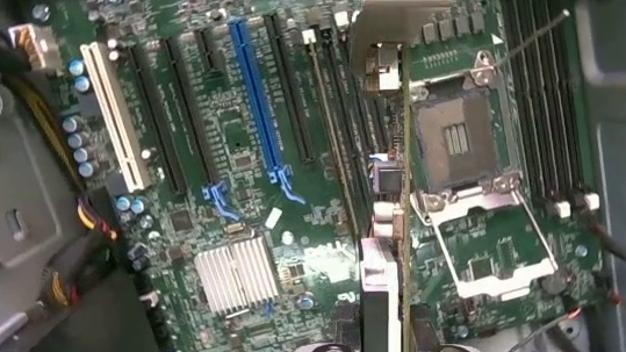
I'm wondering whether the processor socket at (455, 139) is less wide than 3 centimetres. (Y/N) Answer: N
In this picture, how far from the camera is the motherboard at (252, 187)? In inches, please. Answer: Approximately 11.3 inches.
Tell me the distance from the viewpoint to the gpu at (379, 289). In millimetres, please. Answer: The depth is 136 millimetres.
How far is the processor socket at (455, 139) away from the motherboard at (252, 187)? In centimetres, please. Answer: approx 13.4 centimetres
